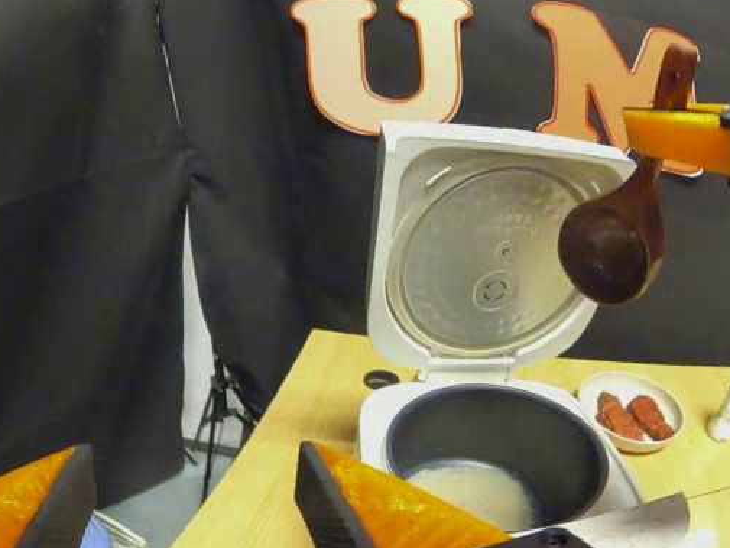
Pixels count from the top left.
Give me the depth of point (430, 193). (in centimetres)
37 centimetres.

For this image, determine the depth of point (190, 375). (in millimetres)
1238 millimetres.

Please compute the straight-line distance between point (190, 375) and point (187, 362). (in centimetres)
6 centimetres.

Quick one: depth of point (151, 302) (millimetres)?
904 millimetres.

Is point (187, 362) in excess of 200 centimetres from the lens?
No.

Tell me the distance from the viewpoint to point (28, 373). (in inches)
21 inches.

